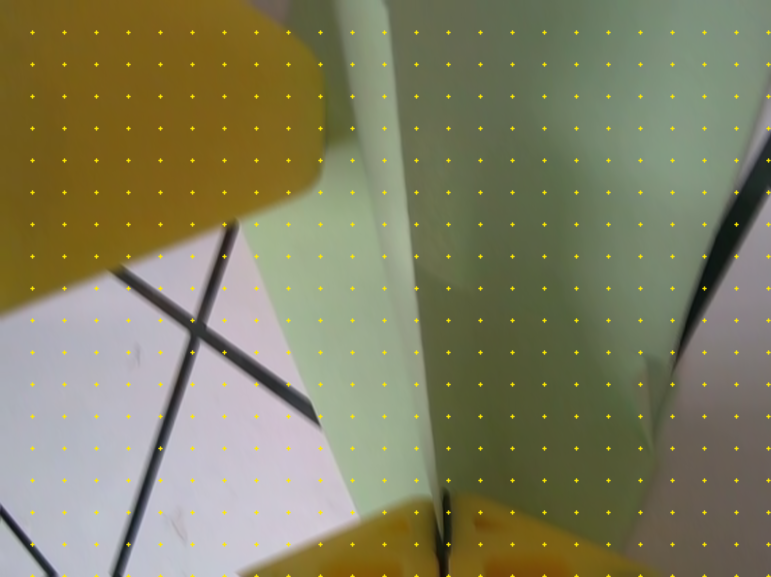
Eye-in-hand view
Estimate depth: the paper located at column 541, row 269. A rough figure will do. Around 9 cm.
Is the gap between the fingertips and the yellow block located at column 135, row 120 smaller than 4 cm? No.
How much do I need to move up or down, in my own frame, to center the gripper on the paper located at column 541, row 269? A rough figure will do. Up 4 cm.
